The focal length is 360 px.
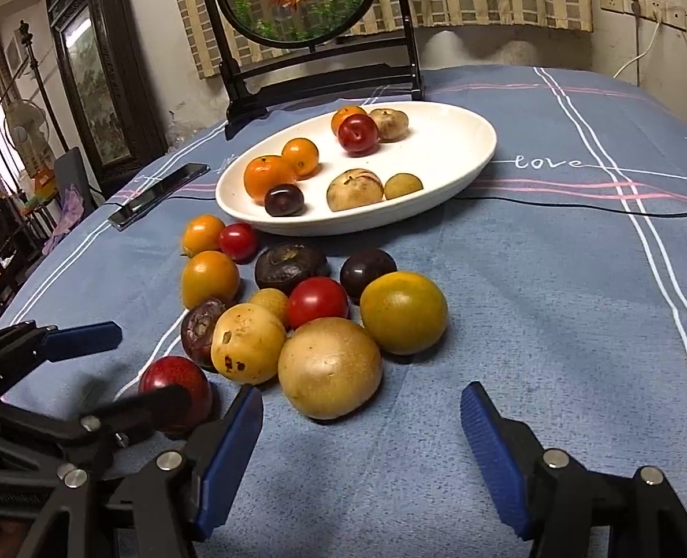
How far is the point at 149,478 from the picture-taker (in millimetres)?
63

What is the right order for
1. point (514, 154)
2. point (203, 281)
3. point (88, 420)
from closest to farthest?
point (88, 420) < point (203, 281) < point (514, 154)

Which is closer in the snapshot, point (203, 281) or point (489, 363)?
point (489, 363)

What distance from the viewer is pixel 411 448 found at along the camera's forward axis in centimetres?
12.7

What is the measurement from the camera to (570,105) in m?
0.36

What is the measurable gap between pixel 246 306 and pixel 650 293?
21.6 centimetres

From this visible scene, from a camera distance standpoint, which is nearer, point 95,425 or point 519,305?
point 95,425

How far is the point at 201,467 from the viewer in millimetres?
71

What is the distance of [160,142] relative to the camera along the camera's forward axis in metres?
1.47

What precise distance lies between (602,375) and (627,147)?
280 mm

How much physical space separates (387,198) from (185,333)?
0.16 meters

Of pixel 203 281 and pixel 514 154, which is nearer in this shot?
pixel 203 281

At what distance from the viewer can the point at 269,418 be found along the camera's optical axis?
15.3cm

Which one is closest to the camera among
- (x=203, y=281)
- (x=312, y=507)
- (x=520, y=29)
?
(x=312, y=507)

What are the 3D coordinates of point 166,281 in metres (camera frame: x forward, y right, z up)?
(0.270, -0.147, 0.000)

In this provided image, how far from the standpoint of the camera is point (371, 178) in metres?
0.23

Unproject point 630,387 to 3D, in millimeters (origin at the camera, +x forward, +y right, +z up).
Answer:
(112, 124, -46)

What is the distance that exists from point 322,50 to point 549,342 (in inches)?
22.98

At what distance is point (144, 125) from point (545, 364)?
178.7 cm

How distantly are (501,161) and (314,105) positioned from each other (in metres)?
0.41

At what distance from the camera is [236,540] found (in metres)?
0.11

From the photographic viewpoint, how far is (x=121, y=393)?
0.606 ft

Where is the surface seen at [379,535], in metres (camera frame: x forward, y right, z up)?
(0.102, 0.012, -0.091)
